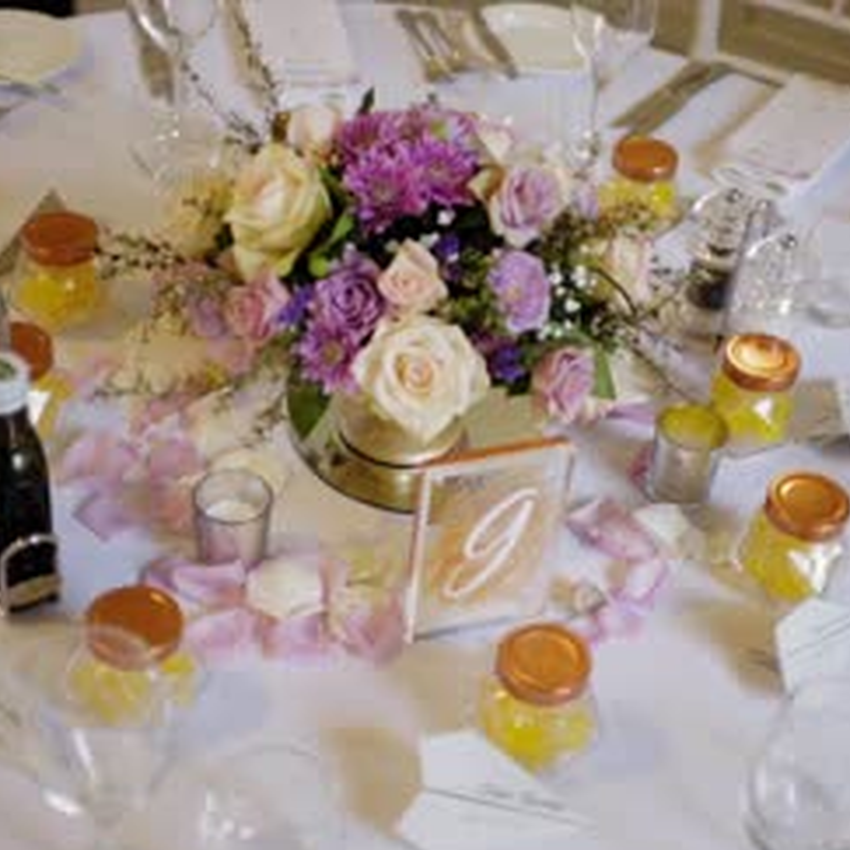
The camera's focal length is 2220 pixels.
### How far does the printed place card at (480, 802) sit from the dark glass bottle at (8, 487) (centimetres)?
33

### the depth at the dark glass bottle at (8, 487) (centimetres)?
128

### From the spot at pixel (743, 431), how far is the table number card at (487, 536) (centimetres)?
25

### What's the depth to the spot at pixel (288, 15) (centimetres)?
185

